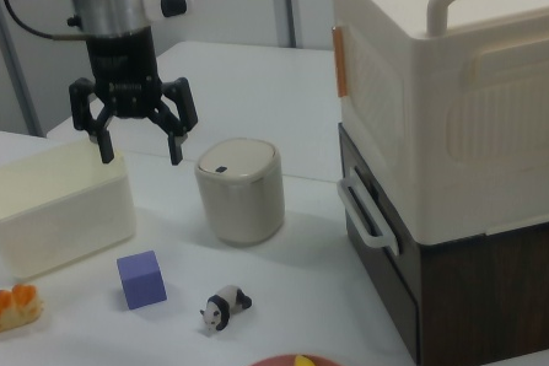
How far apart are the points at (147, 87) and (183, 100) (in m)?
0.044
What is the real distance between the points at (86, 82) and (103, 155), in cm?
9.0
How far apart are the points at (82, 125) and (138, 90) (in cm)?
9.2
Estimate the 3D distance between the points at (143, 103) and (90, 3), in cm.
12.8
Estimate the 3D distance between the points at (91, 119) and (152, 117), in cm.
9.6
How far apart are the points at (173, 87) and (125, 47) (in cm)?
6.9
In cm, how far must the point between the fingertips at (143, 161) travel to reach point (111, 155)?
4.4
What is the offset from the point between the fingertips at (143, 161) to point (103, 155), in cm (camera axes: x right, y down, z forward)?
-4.8, -0.7, -0.3
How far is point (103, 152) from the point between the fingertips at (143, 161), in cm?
4.9
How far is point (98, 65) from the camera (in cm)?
83.6
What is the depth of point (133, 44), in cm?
82.5
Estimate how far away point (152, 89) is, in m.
0.860
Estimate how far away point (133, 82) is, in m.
0.862
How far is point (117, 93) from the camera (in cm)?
87.3
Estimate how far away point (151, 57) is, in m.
0.851
